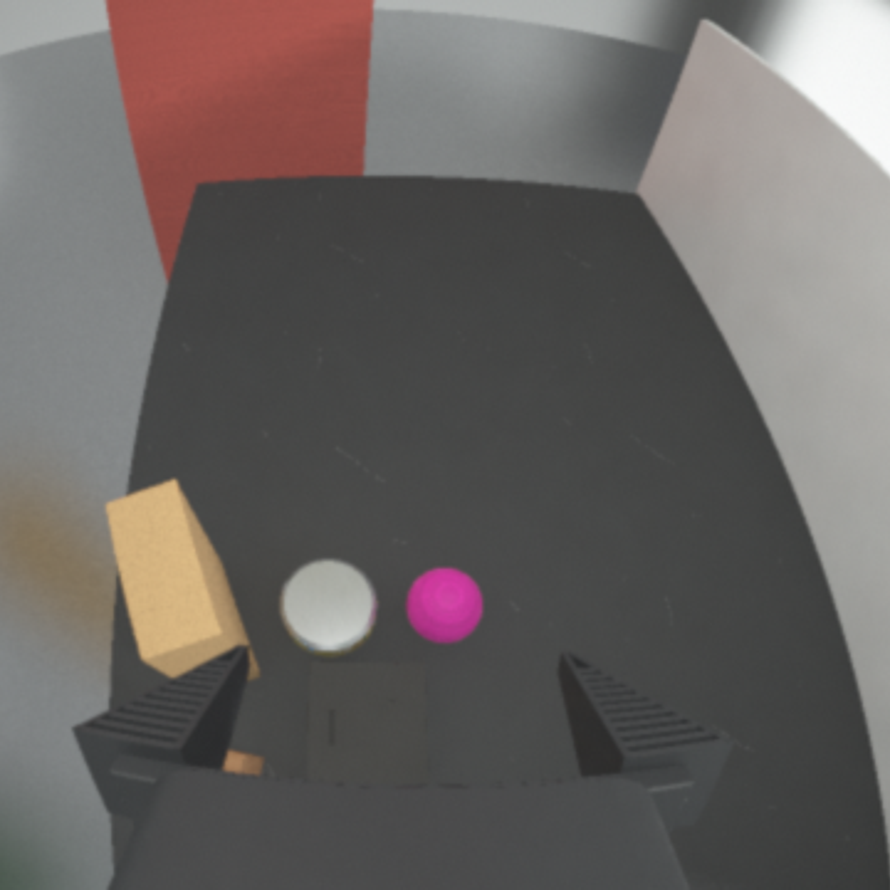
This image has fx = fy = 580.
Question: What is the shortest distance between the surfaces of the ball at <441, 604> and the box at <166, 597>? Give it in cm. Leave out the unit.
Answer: 14

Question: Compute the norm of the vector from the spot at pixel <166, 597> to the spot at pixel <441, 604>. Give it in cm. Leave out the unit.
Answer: 22

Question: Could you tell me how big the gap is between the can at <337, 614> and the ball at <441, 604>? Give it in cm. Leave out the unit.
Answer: 3

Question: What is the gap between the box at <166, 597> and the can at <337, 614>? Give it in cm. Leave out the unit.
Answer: 4

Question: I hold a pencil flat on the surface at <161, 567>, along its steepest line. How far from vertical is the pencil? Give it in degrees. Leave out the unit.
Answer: 90

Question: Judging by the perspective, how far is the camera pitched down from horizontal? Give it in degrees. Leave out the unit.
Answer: 57

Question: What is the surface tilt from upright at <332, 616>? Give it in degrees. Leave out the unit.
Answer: 90

